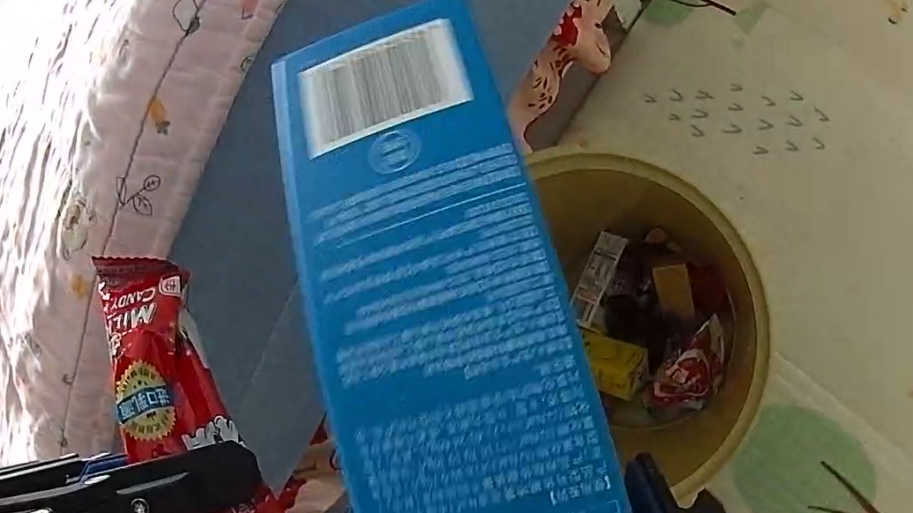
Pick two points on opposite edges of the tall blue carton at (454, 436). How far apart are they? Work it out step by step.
Actual size ≈ 4.4 cm
Edge pixels: (343, 471), (597, 392)
Size in the image = √((597 - 343)² + (471 - 392)²) = 266 px
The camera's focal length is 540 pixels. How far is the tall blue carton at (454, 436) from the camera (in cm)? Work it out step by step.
Depth = focal length · actual size / size in the image = 540 · 4.4 / 266 = 8.9 cm
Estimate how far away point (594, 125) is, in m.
0.65
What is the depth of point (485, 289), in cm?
8.8
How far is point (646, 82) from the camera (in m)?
0.62
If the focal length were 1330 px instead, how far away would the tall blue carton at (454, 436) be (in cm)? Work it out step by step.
Depth = focal length · actual size / size in the image = 1330 · 4.4 / 266 = 22.0 cm
